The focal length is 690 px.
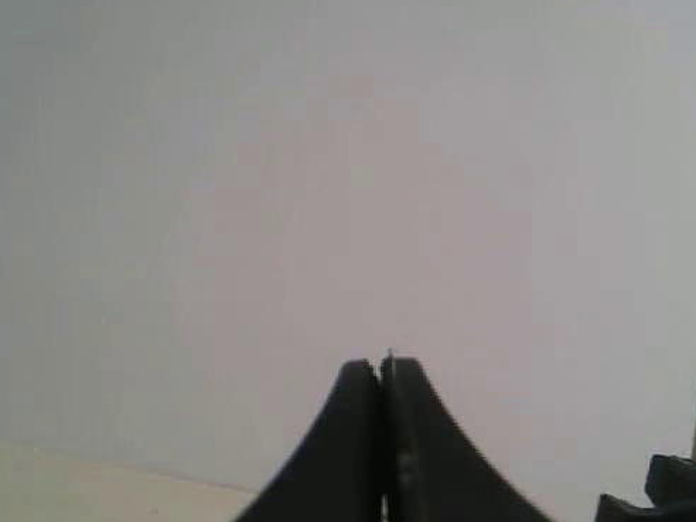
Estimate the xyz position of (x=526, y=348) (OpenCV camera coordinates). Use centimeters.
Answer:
(13.9, 6.8, 54.2)

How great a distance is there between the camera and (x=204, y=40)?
545 millimetres

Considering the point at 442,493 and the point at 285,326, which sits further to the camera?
the point at 285,326

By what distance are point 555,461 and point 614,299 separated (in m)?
0.136

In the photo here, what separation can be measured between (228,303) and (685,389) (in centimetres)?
36.0

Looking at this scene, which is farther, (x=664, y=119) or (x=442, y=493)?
(x=664, y=119)

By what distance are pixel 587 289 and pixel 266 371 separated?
26.1 cm

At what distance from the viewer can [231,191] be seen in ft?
1.819

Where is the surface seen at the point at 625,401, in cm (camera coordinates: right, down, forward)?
(21.4, 10.7, 53.8)

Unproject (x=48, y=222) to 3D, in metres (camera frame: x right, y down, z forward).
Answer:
(-0.243, -0.032, 0.577)

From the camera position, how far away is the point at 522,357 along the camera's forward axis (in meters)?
0.543

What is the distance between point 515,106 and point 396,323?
0.192 m

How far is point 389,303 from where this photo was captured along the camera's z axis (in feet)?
1.805

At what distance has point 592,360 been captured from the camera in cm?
53.7

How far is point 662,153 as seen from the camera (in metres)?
0.520

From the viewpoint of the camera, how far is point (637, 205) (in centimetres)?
52.4

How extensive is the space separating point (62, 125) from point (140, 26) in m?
0.101

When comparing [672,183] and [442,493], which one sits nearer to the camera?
[442,493]

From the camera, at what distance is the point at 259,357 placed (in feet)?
1.870

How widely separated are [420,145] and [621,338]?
0.214 m

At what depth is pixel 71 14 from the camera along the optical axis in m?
0.554
